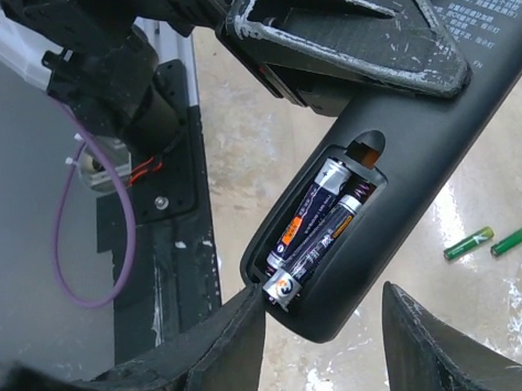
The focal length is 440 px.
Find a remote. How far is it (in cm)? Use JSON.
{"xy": [450, 112], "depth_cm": 13.7}
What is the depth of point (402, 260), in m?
0.381
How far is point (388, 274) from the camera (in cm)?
38.1
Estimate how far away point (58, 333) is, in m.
0.431
